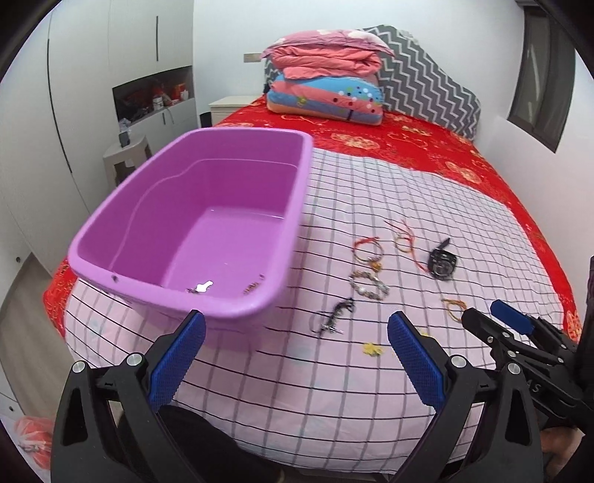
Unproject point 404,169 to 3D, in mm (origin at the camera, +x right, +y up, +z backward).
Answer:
(395, 290, -743)

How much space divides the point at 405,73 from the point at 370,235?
1.64m

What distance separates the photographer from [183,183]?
38.8cm

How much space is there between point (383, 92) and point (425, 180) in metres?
1.19

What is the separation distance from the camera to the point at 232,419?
237mm

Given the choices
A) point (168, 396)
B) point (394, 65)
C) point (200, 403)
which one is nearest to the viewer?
point (168, 396)

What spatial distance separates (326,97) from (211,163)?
0.87 m

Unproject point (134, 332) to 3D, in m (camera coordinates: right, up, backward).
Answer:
(-0.270, -0.139, -0.287)

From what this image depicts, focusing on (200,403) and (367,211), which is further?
(367,211)

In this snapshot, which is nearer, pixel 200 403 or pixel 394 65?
pixel 200 403

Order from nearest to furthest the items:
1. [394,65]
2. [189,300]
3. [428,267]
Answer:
[189,300] < [428,267] < [394,65]

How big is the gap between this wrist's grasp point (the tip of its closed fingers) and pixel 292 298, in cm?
23.5

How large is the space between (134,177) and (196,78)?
91.78 inches

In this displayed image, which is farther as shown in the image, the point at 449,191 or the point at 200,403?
the point at 449,191

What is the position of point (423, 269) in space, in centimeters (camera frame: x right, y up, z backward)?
(26.4, -4.4, -42.6)

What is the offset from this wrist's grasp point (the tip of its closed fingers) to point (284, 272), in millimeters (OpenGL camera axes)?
(-9, 17, -35)

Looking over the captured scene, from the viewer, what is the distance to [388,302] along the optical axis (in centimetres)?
36.7

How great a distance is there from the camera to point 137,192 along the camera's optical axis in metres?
0.27

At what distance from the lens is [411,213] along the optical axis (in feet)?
1.82

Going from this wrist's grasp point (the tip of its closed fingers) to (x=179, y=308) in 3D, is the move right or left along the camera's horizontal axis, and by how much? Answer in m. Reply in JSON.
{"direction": "left", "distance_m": 0.081}

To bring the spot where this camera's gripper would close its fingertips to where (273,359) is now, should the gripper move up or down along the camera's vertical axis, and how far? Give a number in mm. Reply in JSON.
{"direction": "down", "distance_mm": 121}

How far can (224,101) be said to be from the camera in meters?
1.61

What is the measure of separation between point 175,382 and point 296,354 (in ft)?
0.83

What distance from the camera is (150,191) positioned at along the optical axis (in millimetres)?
299

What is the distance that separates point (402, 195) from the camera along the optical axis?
61.5 cm

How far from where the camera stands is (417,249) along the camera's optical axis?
0.46m

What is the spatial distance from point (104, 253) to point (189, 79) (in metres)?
2.44
